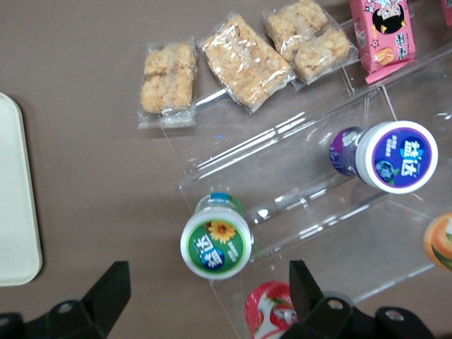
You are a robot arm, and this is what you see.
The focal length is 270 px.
In the direction the gripper is pointing, how far off is the glossy green plastic gum canister? Reply in plain English. -> 5cm ahead.
